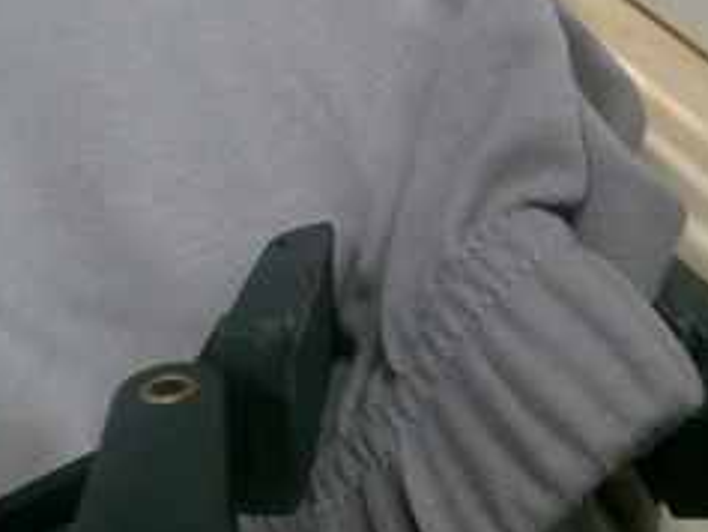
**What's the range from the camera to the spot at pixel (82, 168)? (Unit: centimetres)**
roughly 11.2 cm

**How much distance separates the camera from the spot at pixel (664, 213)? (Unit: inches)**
roughly 3.1 in

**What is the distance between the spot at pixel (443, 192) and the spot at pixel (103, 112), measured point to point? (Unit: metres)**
roughly 0.067 m

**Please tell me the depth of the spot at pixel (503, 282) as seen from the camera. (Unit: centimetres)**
roughly 7.1 cm

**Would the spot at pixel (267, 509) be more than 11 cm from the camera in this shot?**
no

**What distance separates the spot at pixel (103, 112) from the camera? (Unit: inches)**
roughly 4.6 in

